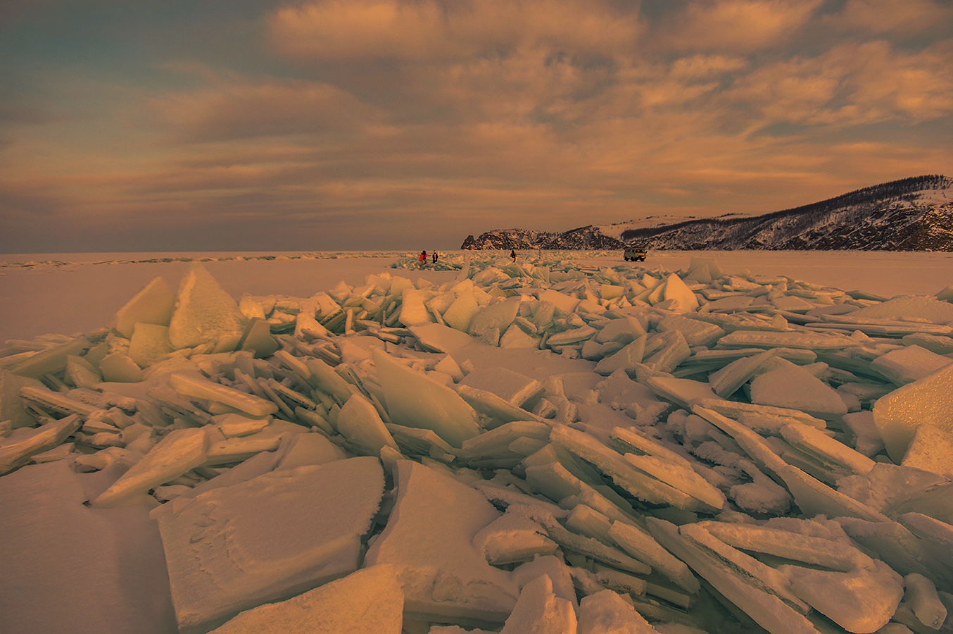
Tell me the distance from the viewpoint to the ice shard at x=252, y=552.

2.0 m

